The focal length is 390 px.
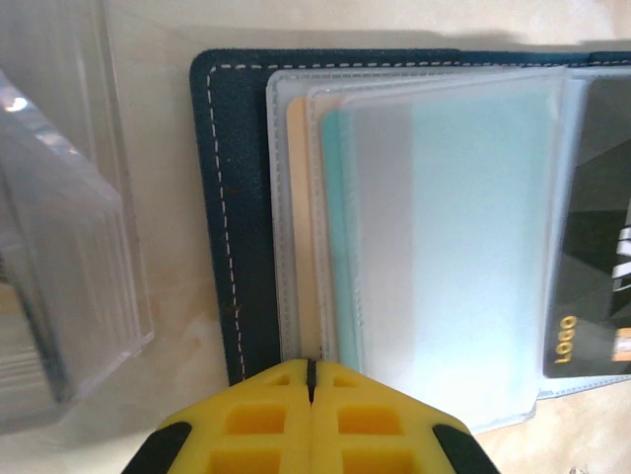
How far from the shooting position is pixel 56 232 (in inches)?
2.84

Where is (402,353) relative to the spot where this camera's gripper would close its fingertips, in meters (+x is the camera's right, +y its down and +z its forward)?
(0.022, -0.007, 0.001)

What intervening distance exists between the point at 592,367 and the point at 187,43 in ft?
0.465

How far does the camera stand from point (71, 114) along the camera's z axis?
0.070 metres

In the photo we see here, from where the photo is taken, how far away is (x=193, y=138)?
0.079 meters

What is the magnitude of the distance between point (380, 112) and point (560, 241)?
6.5 centimetres

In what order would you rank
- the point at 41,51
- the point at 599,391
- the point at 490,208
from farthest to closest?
the point at 599,391 > the point at 490,208 > the point at 41,51

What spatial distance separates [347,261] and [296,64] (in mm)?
42

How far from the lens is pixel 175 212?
0.081 m

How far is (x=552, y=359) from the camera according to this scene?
114 mm

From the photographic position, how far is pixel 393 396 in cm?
7.3

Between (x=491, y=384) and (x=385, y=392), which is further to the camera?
(x=491, y=384)

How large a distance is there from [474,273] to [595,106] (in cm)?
5.1

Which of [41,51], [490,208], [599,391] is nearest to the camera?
[41,51]

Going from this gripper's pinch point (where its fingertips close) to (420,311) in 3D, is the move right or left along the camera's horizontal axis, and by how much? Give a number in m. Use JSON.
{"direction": "right", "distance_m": 0.026}

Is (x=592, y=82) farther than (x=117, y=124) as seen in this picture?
Yes

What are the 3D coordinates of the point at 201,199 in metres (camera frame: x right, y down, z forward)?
(-0.023, -0.008, 0.082)

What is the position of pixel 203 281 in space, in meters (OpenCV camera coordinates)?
(-0.023, 0.009, 0.086)

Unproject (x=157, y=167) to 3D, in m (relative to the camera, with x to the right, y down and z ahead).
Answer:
(-0.030, -0.015, 0.078)

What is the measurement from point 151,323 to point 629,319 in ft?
0.441

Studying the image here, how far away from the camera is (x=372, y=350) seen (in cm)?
9.2

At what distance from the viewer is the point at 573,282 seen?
0.108 meters

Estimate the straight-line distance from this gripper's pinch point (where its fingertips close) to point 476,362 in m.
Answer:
0.045

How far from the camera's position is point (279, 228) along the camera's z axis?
8.1cm

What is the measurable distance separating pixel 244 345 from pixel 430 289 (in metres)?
0.045

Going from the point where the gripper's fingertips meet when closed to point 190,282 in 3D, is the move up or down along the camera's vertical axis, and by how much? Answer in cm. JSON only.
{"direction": "up", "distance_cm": 2.5}
